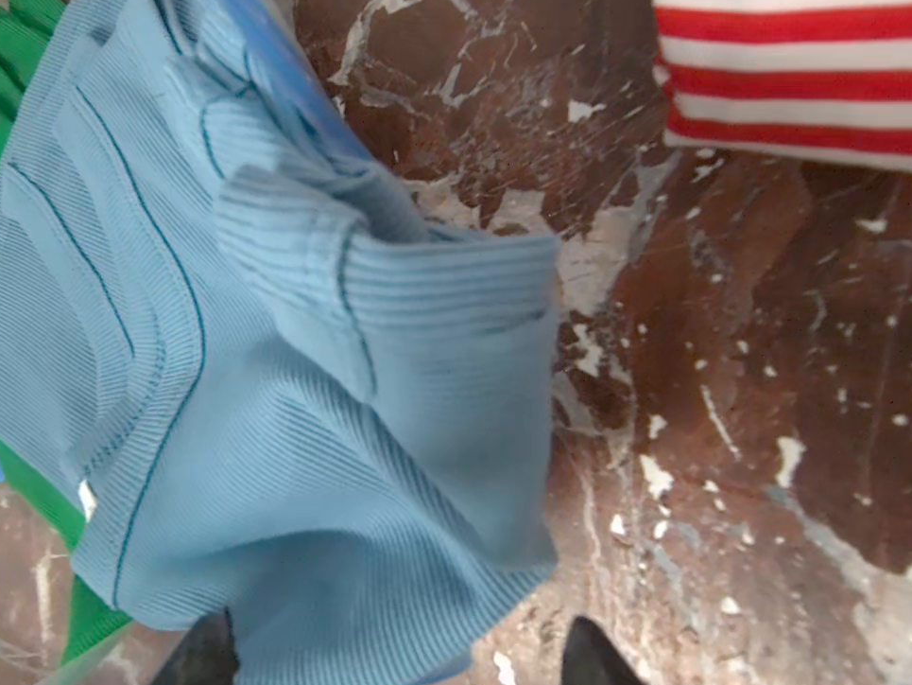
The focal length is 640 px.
Sideways direction for the blue ribbed garment located at (141, 320) to reach alignment with the gripper, in image terms: right.
For it to be horizontally centred in the picture, the green garment located at (15, 28) would have to travel to the right.
Gripper direction (vertical, image) to get away from the green garment located at (15, 28): down.
